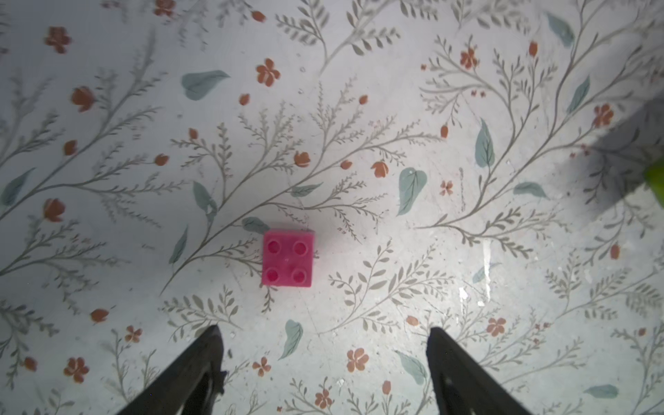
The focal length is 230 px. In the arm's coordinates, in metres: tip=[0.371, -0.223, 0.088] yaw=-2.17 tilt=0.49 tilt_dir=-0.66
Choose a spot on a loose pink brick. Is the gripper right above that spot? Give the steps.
Loose pink brick: at (288, 258)
Going straight down, the gripper lands at: (329, 285)
Error right in the picture ≈ -0.025 m
Error up in the picture ≈ 0.021 m
Picture right, in the arm's axes = (cos(yaw), sin(yaw)) = (cos(-2.17), sin(-2.17)) = (-0.564, -0.826)
Picture up, in the arm's axes = (-sin(yaw), cos(yaw)) = (0.826, -0.564)
Move = error right · picture right + error up · picture up = -0.025 · (-0.564, -0.826) + 0.021 · (0.826, -0.564) = (0.031, 0.009) m
Goal = tip + move = (0.371, -0.223) + (0.031, 0.009) = (0.402, -0.214) m
Distance to move = √(0.031² + 0.009²) = 0.032 m
Lined up (within 0.02 m)? 0.032 ≥ 0.02, so no
